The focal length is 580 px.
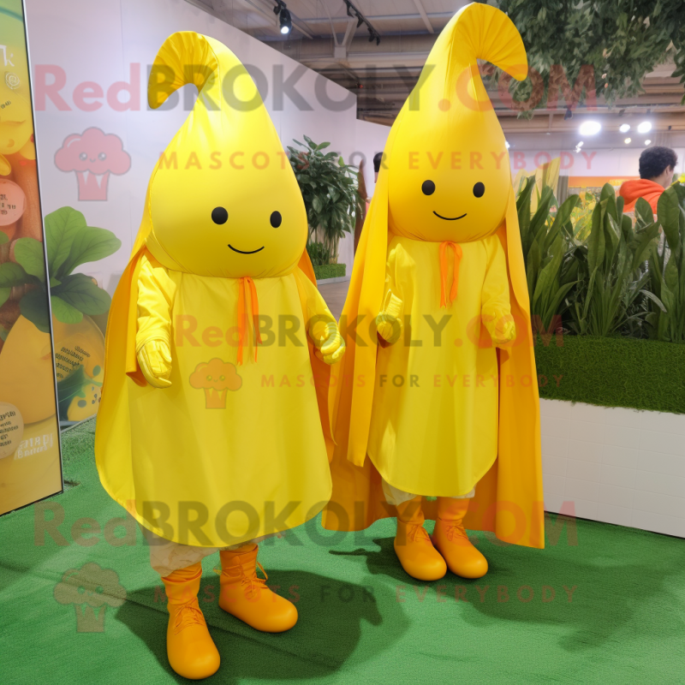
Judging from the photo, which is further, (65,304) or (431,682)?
(65,304)

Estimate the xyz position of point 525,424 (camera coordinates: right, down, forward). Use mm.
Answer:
(565, 253, 1784)

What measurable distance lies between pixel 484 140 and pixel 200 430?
108 centimetres

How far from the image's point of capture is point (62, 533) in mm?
2113

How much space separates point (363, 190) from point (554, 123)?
4724 mm

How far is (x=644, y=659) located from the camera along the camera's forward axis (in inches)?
59.3

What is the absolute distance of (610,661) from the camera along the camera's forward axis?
4.92ft

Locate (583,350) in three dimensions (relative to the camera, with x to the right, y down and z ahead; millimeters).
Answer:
(916, 31, 2193)

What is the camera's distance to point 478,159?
1.58 meters

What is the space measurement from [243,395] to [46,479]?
4.55ft

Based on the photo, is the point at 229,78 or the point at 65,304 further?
the point at 65,304

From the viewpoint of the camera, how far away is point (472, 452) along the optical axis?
1.72 m

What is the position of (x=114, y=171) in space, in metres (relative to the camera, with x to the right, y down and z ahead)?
(-1.22, -0.91, 3.09)

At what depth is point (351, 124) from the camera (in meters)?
5.23

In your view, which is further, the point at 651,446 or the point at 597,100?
the point at 597,100

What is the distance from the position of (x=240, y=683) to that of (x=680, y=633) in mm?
1215

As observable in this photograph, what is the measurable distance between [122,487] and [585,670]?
127cm

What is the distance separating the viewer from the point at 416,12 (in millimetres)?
4699

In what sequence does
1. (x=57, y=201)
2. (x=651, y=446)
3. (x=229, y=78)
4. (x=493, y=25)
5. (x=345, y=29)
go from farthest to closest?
(x=345, y=29), (x=57, y=201), (x=651, y=446), (x=493, y=25), (x=229, y=78)

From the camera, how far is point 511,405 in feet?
5.92

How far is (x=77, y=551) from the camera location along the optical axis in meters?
1.99

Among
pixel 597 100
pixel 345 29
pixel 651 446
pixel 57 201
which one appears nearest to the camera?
pixel 651 446

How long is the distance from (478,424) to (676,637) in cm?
78
